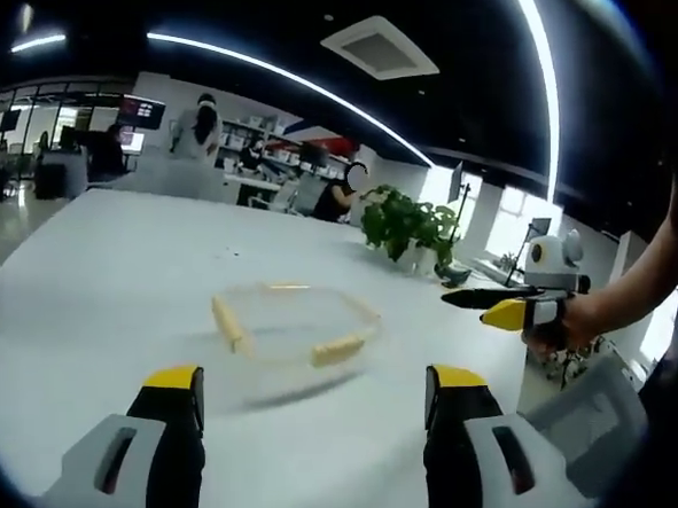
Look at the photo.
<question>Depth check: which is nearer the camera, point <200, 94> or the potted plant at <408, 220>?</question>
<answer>The potted plant at <408, 220></answer>
